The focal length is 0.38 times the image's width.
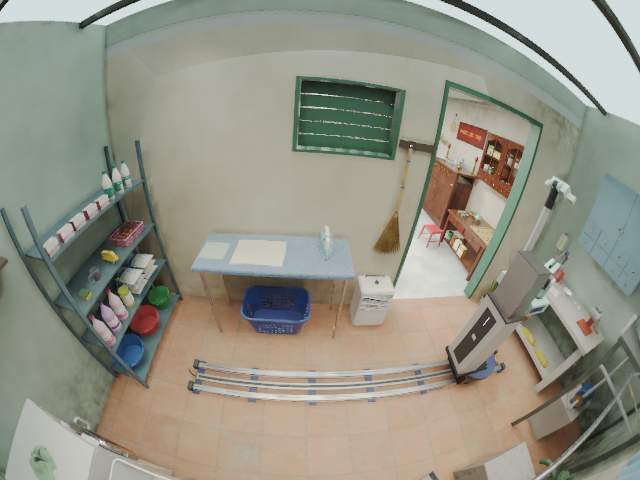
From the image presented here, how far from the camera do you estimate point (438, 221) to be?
3812 millimetres

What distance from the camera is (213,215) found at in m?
1.734

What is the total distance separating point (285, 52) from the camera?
3.712ft

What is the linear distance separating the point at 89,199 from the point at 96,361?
122.6cm

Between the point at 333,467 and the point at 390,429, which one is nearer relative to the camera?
the point at 333,467

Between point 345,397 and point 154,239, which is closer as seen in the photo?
point 345,397

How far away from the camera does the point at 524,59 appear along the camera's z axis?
3.330 feet

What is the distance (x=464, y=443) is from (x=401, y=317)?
1.379 m

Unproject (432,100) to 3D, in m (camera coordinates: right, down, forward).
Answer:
(0.753, -0.934, 1.308)

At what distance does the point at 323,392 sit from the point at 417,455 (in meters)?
0.881

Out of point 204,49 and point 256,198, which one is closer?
point 204,49

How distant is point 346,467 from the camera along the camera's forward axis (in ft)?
3.544

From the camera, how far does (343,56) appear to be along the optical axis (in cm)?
116.0

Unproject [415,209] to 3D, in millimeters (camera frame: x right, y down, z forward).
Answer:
(748, -239, 1781)

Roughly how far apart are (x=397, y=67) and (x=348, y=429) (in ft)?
7.989

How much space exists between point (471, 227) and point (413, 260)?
0.927m

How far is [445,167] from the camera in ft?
11.577

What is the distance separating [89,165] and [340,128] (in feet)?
6.081

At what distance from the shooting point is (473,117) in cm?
318.1

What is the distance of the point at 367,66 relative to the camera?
47.10 inches

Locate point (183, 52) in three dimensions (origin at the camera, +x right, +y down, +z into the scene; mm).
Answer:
(-876, -1203, 1042)
